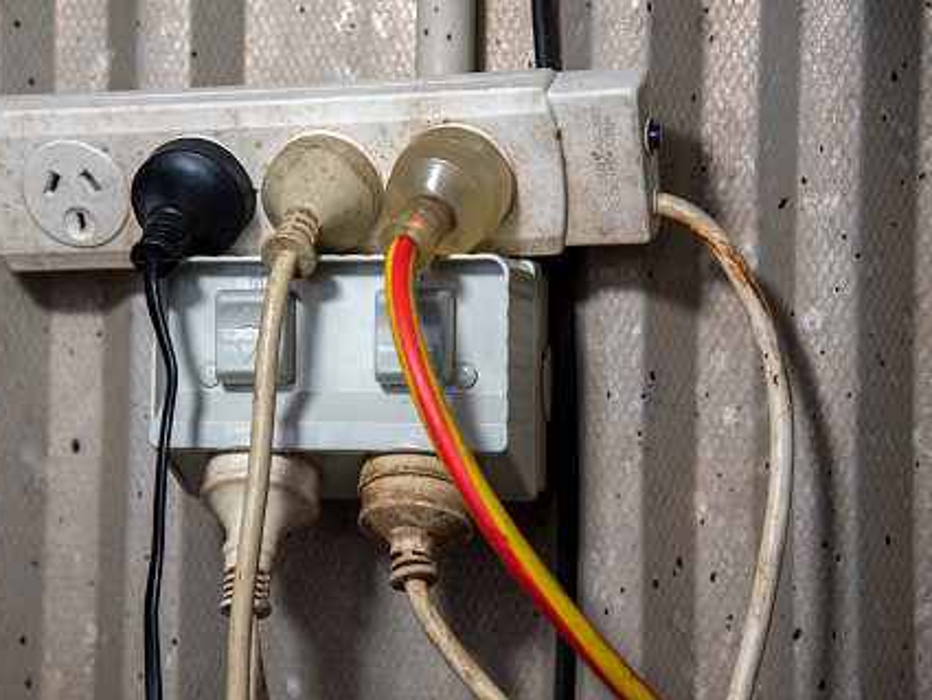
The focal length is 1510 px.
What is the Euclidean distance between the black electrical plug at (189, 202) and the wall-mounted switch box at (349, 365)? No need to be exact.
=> about 3 inches
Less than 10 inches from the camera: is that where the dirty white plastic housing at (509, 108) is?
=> no
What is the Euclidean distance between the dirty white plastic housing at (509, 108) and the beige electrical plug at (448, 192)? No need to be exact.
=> about 2 inches
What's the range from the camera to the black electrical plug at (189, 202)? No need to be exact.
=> about 21 inches
